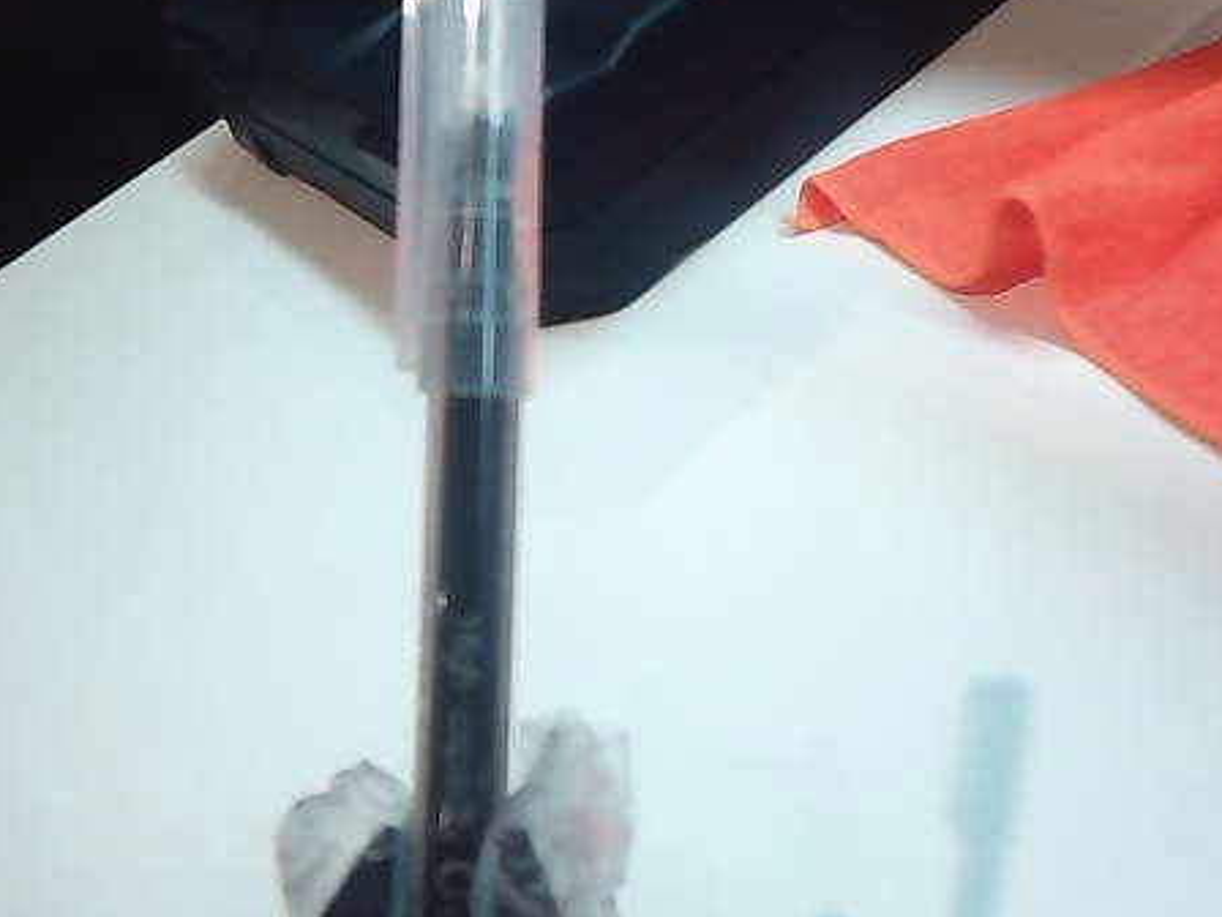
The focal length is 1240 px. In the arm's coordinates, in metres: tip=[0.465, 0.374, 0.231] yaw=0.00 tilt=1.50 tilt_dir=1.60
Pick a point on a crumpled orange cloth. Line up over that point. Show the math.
Crumpled orange cloth: pixel (1212, 238)
Going straight down, the gripper lands: below the image
Gap right in the image ≈ 0.142 m
Gap up in the image ≈ 0.261 m
Image right, in the arm's axes = (cos(yaw), sin(yaw)) = (cos(0.00), sin(0.00)) = (1.000, 0.000)
Image up, in the arm's axes = (-sin(yaw), cos(yaw)) = (0.000, 1.000)
Move = gap right × image right + gap up × image up = 0.142 × (1.000, 0.000) + 0.261 × (0.000, 1.000) = (0.142, 0.261) m
Target = tip + move = (0.465, 0.374) + (0.142, 0.261) = (0.607, 0.635) m
Length of the move = √(0.142² + 0.261²) = 0.297 m
Lined up before moving (within 0.02 m)? 0.297 ≥ 0.02, so no
